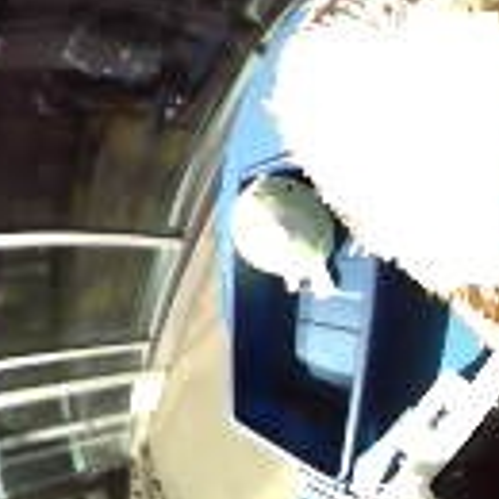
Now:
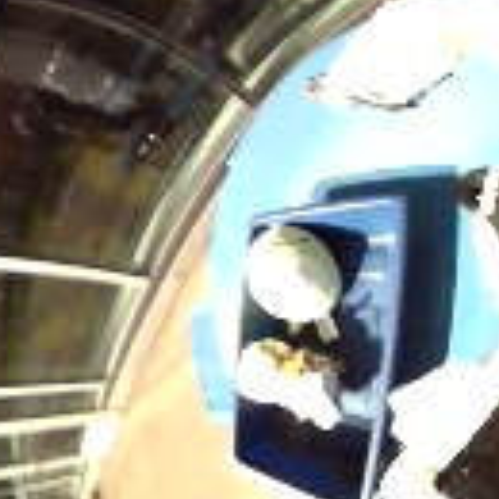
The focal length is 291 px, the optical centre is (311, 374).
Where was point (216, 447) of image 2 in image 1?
hidden
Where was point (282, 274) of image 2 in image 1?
[265, 225]
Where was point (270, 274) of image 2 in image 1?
[253, 226]
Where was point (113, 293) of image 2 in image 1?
[151, 257]
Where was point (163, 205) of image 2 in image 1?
[192, 167]
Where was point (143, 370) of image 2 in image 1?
[185, 328]
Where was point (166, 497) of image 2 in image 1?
[208, 450]
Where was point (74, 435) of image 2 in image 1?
[123, 393]
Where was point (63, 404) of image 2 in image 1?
[111, 365]
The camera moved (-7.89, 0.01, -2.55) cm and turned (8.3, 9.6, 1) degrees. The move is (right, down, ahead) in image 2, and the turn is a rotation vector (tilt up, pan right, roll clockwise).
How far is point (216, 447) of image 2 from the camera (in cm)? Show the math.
Match in image 1: hidden, so can't triangulate
Depth ≈ 176.5 cm
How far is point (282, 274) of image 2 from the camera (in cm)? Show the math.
Match in image 1: (265, 225)
Lens distortion: too large to triangulate
Depth ≈ 35.8 cm
